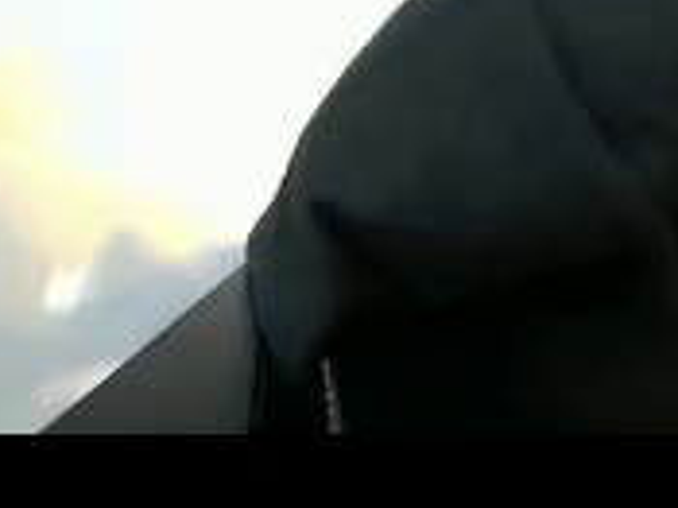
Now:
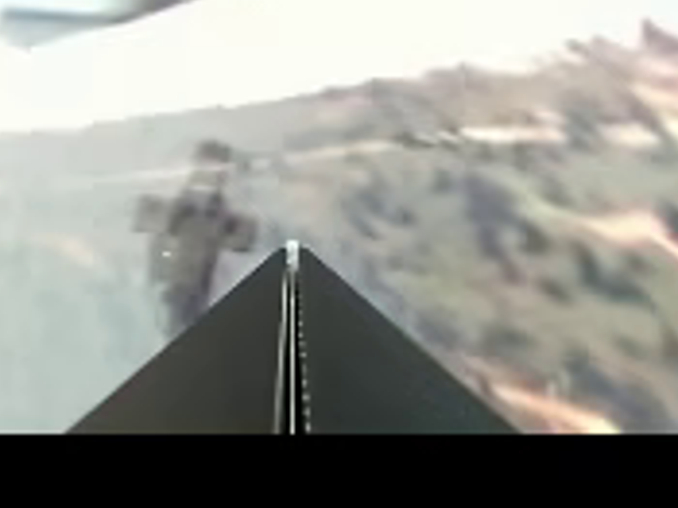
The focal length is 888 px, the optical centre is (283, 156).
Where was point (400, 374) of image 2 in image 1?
on the gripper
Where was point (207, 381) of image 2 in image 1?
on the gripper
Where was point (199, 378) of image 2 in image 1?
on the gripper
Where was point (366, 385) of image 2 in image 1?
on the gripper
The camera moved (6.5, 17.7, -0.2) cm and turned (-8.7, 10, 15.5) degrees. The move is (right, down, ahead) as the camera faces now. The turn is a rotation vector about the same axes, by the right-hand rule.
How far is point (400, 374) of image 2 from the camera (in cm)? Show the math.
Match in image 1: it moves with the camera, so can't triangulate
Depth: about 13.9 cm
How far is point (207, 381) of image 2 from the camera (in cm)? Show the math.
Match in image 1: it moves with the camera, so can't triangulate
Depth: about 13.2 cm
